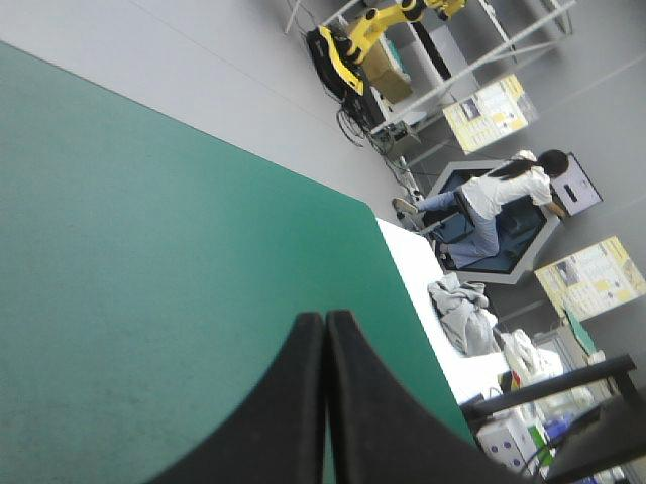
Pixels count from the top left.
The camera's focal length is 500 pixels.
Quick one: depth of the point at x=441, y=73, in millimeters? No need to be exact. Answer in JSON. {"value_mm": 3785}
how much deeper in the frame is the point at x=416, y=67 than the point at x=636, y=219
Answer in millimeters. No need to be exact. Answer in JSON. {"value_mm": 587}
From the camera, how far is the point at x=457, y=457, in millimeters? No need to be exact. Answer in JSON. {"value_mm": 63}
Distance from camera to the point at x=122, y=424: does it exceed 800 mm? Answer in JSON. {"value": false}
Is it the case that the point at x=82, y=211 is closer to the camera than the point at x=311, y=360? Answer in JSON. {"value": false}
